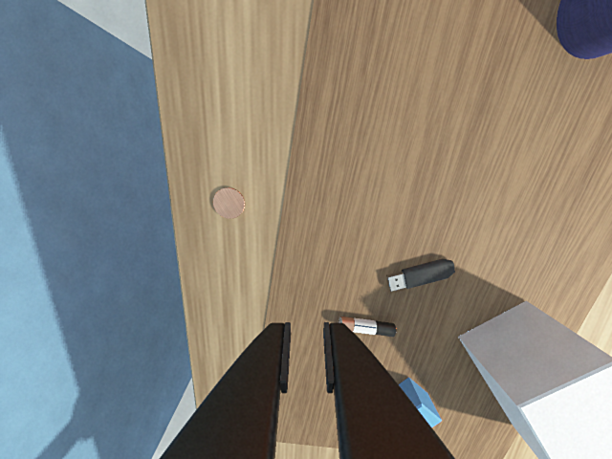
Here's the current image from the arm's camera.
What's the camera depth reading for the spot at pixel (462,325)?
0.206 meters.
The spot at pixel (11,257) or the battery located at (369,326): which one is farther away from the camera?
The spot at pixel (11,257).
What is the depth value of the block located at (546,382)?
0.151 meters.
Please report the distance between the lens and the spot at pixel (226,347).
0.210 meters.
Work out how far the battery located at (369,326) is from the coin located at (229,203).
0.141 meters.
